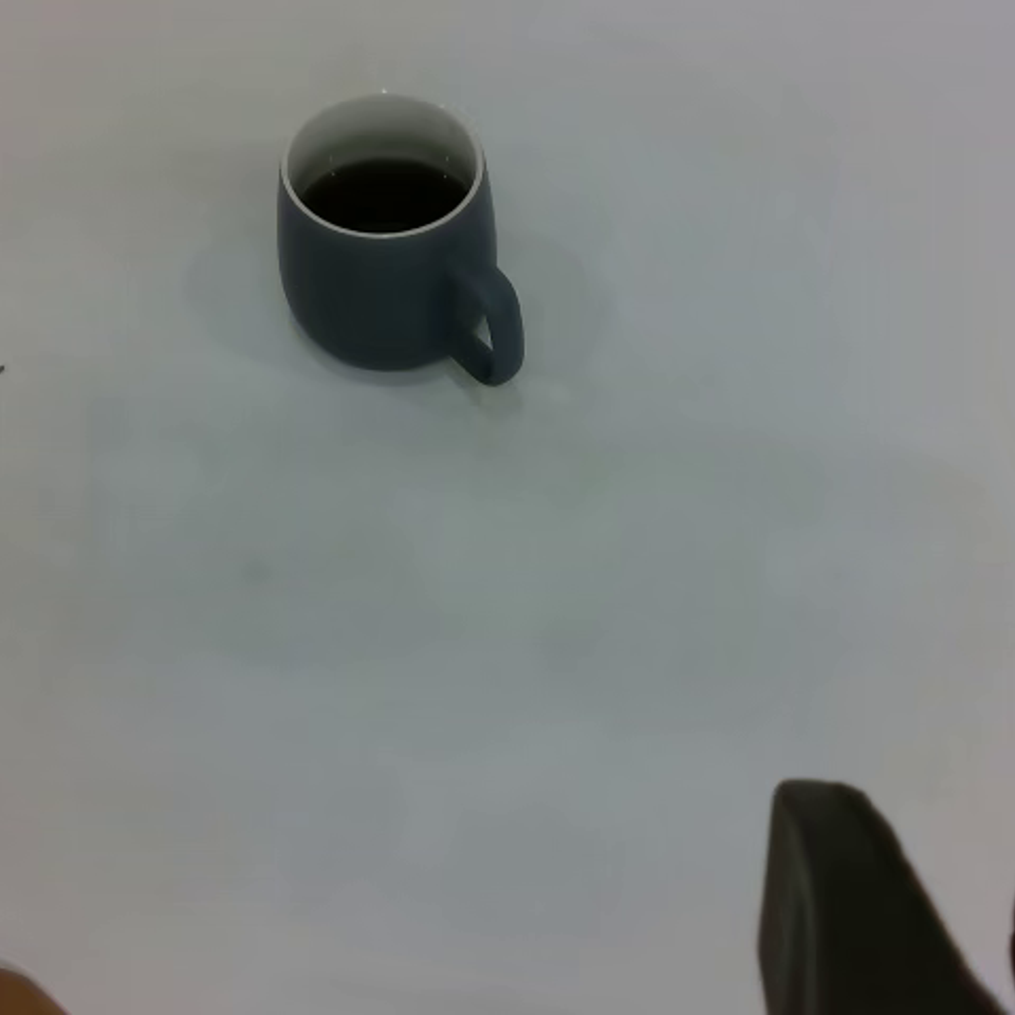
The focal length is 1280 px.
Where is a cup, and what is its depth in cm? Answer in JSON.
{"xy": [368, 286], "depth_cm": 51.3}
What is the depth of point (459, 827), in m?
0.47
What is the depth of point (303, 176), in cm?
54.0
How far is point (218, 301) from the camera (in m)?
0.59
